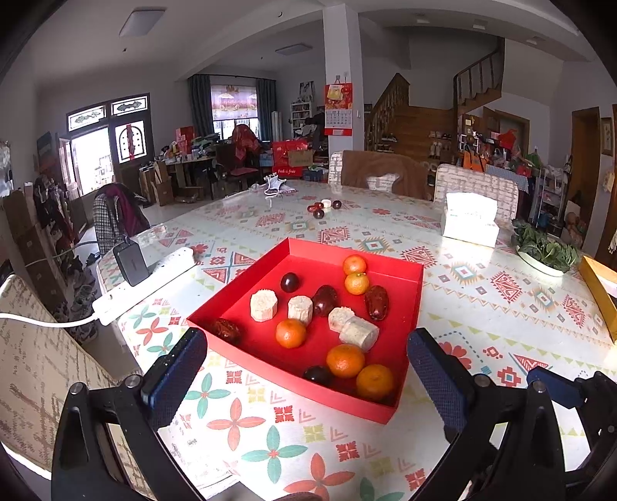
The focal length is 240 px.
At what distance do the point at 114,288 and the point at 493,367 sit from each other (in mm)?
566

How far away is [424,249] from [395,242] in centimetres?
6.4

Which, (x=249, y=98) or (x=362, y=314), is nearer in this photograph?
(x=362, y=314)

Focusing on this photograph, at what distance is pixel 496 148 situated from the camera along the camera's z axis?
207.9 centimetres

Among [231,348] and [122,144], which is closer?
[231,348]

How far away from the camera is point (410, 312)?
288mm

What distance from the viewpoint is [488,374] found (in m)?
0.19

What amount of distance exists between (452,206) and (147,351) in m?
0.64

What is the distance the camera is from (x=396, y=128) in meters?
3.54

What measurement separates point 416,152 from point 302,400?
3.87 m

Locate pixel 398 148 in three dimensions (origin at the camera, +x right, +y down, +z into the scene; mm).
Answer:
(1476, -1818, 3358)

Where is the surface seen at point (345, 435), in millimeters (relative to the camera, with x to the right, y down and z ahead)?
(32, 152, 162)

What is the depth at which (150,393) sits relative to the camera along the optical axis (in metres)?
0.06

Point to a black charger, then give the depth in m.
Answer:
(143, 278), 0.325 m

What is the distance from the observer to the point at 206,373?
220mm

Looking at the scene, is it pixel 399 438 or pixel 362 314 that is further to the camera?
pixel 362 314

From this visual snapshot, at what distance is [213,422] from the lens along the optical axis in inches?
6.69

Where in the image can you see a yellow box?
[600,293]

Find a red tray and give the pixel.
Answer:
(407, 272)

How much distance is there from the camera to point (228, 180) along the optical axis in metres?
3.28

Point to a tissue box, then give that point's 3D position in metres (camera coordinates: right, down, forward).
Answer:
[471,220], at (0.368, -0.089, 0.438)
